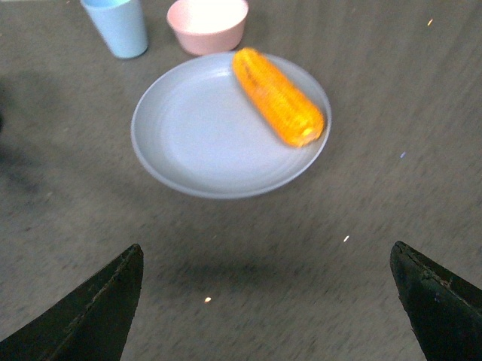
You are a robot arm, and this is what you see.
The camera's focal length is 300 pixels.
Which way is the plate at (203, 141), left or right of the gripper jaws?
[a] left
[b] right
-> a
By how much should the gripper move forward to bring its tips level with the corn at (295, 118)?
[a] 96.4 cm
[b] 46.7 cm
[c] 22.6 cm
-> c
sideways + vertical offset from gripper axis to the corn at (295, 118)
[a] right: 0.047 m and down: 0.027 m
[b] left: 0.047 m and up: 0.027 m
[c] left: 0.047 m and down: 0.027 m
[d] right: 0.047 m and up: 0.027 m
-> a
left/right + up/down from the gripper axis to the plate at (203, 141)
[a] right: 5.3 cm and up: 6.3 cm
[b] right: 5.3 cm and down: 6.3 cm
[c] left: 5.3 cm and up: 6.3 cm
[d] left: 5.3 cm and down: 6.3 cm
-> d
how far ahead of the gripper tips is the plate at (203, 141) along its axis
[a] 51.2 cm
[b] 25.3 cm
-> b
